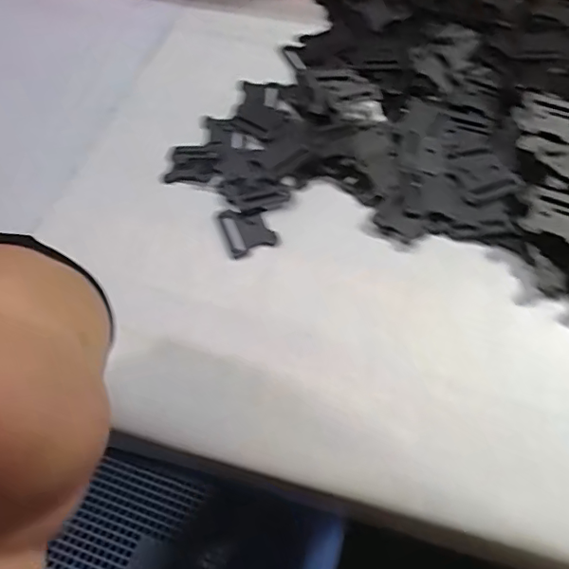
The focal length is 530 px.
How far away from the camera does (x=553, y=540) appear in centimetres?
34.1

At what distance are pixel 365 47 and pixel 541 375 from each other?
37.9 cm

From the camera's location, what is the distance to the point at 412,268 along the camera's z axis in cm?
44.4

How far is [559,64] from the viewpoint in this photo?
0.532 meters

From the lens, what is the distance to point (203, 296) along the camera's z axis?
1.416ft

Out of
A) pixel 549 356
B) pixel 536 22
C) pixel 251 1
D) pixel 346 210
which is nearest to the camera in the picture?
pixel 549 356

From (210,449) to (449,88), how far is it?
1.387 feet

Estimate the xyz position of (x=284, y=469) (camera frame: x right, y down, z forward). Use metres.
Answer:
(0.000, 0.127, 0.365)

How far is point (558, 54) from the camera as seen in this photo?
541mm

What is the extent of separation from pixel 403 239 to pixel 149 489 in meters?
0.351

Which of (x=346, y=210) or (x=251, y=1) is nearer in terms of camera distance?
(x=346, y=210)

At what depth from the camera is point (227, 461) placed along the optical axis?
36.9 centimetres

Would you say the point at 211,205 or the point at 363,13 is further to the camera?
the point at 363,13

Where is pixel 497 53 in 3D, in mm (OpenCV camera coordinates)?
(221, -239, 551)

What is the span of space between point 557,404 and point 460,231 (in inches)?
6.12

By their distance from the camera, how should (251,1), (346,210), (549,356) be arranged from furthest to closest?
(251,1)
(346,210)
(549,356)

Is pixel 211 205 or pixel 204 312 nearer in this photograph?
pixel 204 312

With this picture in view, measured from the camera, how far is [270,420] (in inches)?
14.97

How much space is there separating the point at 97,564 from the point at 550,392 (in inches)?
16.53

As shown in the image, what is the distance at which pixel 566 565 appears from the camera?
341mm

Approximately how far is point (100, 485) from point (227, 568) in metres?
0.157

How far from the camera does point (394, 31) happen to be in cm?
56.2

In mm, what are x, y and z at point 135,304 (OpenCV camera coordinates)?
(-120, 16, 427)
